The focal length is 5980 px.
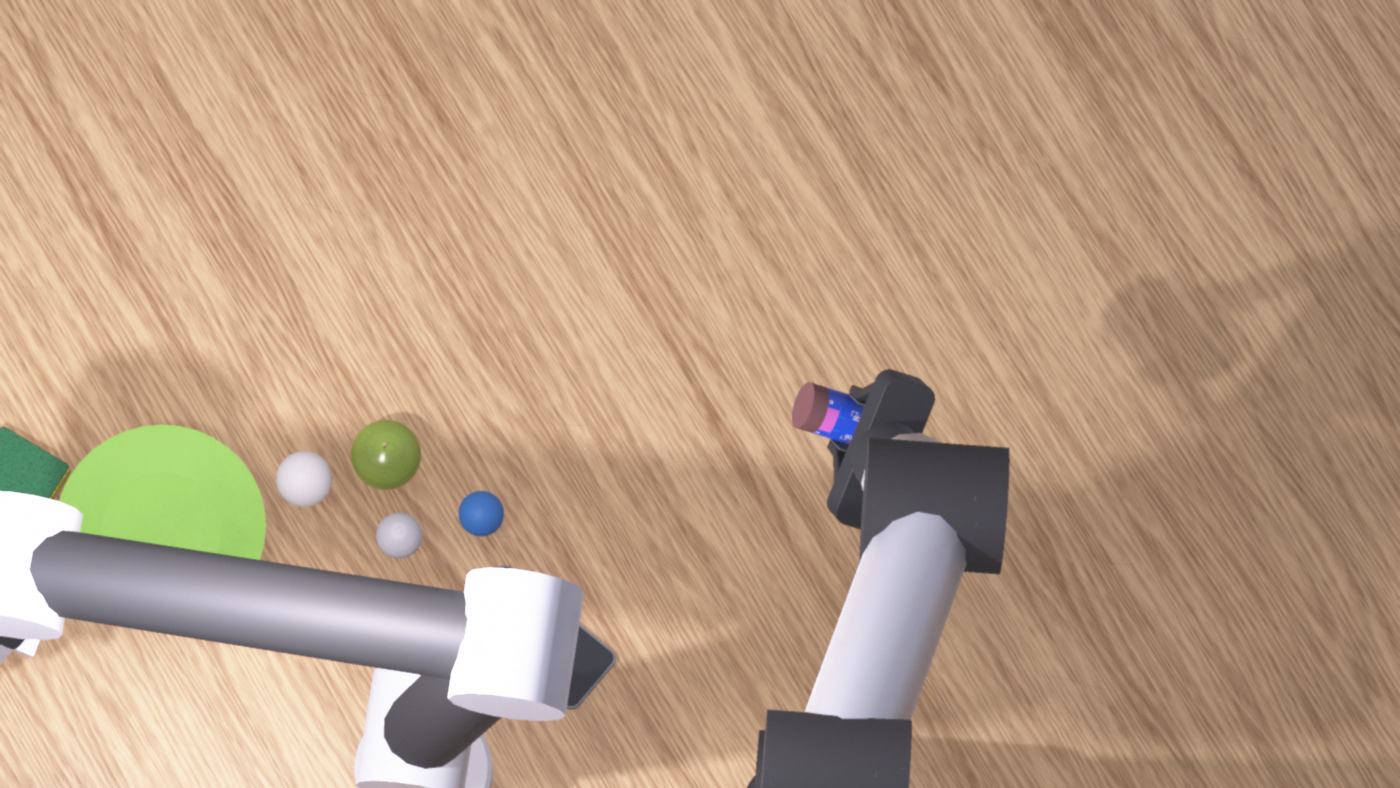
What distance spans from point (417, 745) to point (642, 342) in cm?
58.4

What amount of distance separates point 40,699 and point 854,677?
0.974 metres

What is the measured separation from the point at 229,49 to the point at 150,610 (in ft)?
2.934

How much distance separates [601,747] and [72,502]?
1.785 ft

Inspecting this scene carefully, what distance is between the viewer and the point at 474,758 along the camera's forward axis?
18.039 ft

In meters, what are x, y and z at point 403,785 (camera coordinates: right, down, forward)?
(-0.263, 0.347, 5.298)

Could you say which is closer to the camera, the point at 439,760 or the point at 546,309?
the point at 439,760

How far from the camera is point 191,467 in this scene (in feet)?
18.333

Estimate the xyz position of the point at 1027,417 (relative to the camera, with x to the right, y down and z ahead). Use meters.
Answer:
(0.308, 0.022, 5.620)

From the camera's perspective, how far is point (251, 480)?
5.576 meters

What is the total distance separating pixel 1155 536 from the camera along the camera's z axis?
5.595 metres

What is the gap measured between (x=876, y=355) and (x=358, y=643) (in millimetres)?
896

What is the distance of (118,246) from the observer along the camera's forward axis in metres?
5.647

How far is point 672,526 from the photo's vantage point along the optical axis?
5590 millimetres

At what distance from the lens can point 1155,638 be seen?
5571 mm

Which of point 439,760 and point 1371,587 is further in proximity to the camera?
point 1371,587

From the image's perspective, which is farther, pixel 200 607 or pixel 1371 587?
pixel 1371 587

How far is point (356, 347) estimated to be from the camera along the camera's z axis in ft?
18.460

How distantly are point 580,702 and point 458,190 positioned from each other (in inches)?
20.03

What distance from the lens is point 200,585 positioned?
16.214ft

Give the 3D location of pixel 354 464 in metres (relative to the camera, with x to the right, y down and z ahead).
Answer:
(-0.321, 0.066, 5.558)
